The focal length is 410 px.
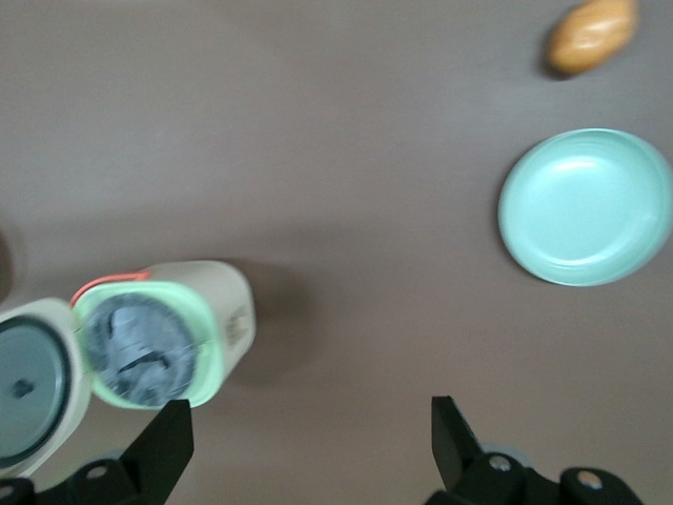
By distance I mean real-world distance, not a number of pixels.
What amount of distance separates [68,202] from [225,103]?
1.011 feet

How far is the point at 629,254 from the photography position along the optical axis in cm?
51.6

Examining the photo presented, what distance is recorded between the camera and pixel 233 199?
59.7 centimetres

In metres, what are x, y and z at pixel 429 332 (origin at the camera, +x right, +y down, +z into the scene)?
(0.129, 0.117, 0.594)

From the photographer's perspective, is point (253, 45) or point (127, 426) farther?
point (127, 426)

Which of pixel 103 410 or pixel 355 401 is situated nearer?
pixel 355 401

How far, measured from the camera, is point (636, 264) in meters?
0.512

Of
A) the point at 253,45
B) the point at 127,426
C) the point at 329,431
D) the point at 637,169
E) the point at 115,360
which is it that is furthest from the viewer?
the point at 127,426

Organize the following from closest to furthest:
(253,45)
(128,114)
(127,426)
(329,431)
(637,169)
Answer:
1. (637,169)
2. (253,45)
3. (128,114)
4. (329,431)
5. (127,426)

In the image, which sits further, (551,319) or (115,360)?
(551,319)

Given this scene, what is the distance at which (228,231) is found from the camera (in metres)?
0.609

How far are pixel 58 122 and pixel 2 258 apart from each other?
0.852ft

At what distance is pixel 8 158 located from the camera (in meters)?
0.639

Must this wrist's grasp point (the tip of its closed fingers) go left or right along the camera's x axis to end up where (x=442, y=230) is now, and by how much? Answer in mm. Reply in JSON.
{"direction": "right", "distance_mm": 149}

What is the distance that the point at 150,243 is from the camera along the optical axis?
2.075ft

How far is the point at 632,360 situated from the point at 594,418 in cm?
10.1

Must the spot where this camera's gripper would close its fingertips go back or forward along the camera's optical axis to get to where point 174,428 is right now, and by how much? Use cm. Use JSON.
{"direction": "back", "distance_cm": 3.2}

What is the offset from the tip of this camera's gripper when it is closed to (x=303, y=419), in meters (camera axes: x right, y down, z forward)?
(-0.052, 0.217, 0.502)

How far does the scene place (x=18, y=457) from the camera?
40.2cm

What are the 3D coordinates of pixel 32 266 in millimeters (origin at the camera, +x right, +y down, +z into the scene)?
(-520, 23, 675)

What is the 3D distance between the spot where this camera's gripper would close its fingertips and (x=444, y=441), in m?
0.054

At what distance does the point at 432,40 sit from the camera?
1.684 ft

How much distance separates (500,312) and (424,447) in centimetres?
24.9

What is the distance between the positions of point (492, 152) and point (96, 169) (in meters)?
0.584

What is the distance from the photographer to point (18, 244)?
0.669 m

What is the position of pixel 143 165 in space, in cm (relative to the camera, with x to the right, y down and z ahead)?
(-29.8, -13.2, 60.7)

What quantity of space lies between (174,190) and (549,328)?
22.88 inches
